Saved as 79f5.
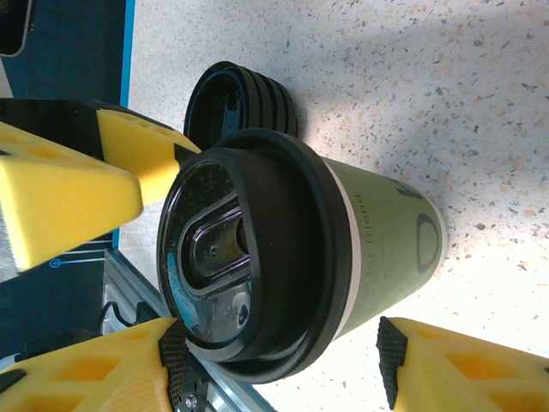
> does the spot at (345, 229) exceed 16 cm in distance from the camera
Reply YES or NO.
NO.
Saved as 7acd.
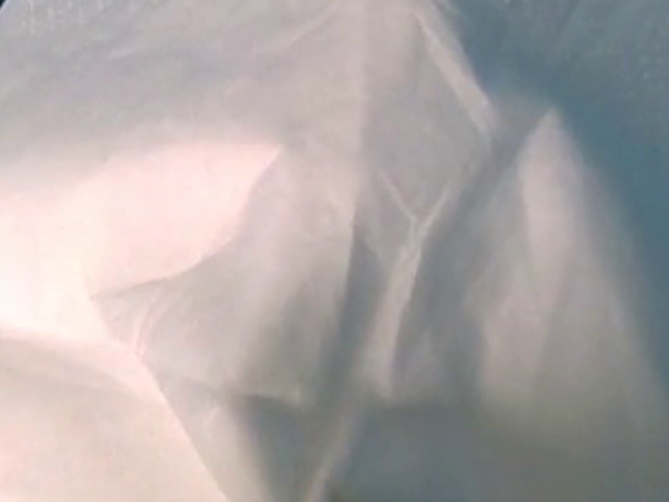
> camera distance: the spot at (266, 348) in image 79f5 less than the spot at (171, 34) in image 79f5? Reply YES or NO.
YES.
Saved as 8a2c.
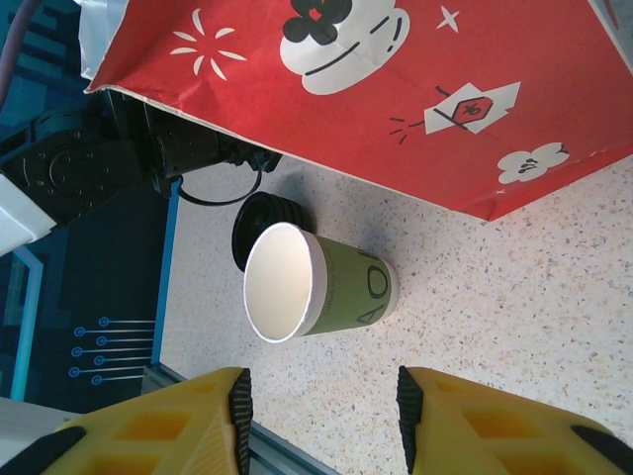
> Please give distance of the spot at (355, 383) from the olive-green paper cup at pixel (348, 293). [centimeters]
approx 12.2 cm
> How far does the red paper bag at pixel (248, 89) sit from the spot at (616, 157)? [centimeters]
Around 21.6 cm, point to point.
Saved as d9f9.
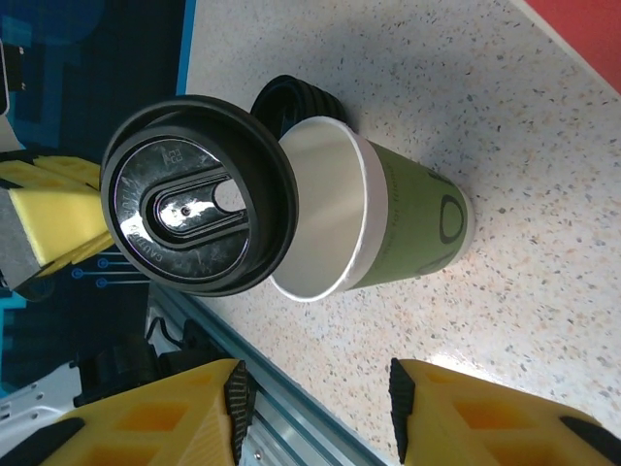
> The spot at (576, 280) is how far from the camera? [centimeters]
The camera is 18.7 cm from the spot at (576, 280).
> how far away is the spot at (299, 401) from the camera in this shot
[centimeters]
35.7 cm, roughly.
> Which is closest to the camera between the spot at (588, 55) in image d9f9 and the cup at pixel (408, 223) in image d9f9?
I'd say the spot at (588, 55) in image d9f9.
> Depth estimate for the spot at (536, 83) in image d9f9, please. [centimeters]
Roughly 20.5 cm from the viewpoint.
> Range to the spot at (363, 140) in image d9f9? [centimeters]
16.6 cm.
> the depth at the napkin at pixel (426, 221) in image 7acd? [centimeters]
About 10.4 cm from the camera.
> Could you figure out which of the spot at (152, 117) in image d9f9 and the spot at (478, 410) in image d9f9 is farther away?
My answer is the spot at (152, 117) in image d9f9.
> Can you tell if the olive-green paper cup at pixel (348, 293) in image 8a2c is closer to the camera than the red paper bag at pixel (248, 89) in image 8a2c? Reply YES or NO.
NO.
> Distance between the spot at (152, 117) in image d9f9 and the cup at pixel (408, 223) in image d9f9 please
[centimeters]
About 11.3 cm.
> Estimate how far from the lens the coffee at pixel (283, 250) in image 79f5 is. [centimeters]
9.0 cm.
